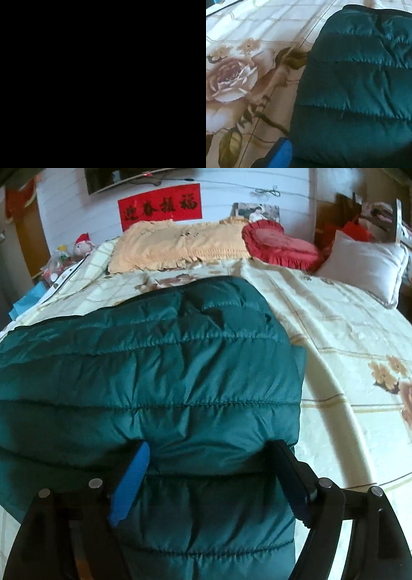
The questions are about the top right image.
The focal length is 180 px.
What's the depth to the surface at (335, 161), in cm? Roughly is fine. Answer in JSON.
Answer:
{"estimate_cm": 11}
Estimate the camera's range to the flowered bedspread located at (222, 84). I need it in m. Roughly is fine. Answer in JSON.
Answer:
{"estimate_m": 0.28}
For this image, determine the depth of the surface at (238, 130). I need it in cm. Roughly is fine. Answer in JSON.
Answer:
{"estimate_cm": 21}
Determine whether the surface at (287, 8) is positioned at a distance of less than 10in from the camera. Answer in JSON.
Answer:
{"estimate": false}
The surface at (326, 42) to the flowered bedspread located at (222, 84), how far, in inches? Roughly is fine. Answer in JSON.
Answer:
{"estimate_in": 8}
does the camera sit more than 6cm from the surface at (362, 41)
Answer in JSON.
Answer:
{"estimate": true}
